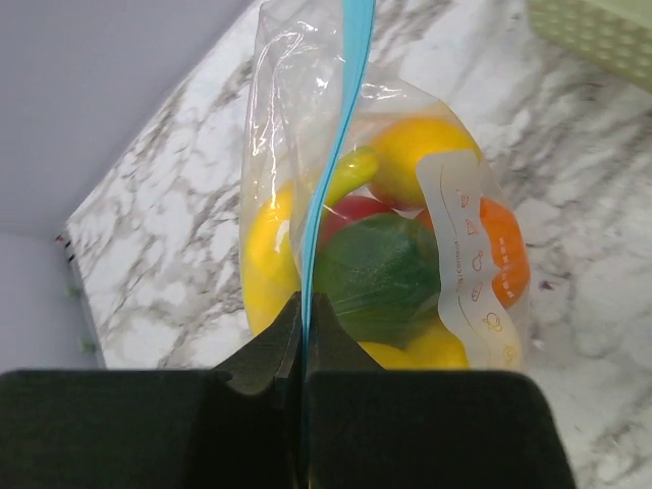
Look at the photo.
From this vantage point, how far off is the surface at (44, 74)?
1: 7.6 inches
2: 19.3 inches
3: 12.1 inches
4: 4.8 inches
2: 19.3 inches
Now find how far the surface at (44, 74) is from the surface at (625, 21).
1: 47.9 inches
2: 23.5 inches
2: 23.5 inches
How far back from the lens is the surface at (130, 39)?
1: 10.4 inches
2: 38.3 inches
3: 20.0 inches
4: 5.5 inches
3: 20.0 inches
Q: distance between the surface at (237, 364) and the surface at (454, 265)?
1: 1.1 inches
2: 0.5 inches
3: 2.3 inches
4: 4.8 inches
4: 4.8 inches
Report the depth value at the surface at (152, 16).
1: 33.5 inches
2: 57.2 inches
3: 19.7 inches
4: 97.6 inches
3: 19.7 inches
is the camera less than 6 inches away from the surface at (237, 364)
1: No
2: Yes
2: Yes
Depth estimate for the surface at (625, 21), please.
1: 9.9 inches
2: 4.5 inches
1: 9.9 inches
